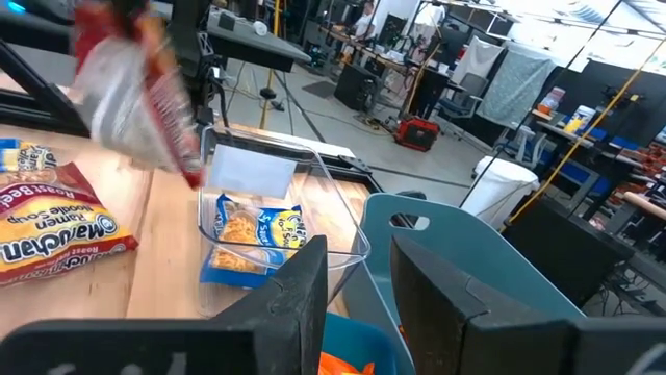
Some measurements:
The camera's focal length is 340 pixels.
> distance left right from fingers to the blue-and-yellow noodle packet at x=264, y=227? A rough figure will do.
Best guess: 9 centimetres left.
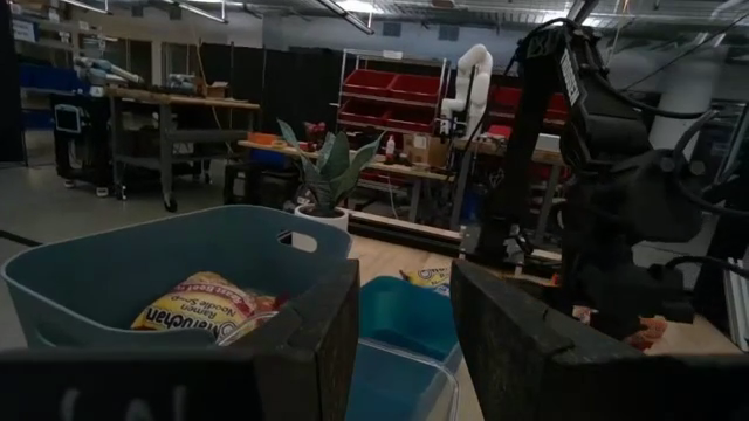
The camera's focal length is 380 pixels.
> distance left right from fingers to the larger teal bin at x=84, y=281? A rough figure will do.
Best guess: 27 centimetres left.
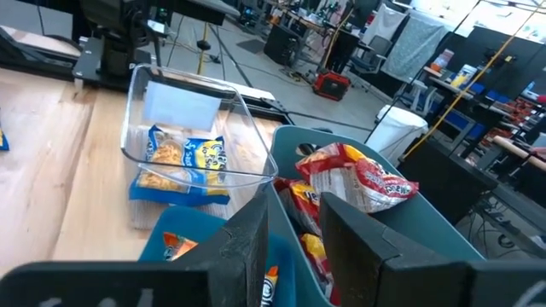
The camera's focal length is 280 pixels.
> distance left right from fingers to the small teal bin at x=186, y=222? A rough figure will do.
Best guess: 9 centimetres left.
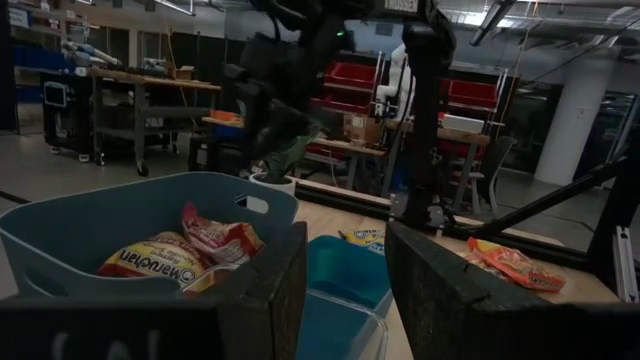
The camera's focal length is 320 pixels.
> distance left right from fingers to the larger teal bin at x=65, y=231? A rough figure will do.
Best guess: 28 centimetres left.
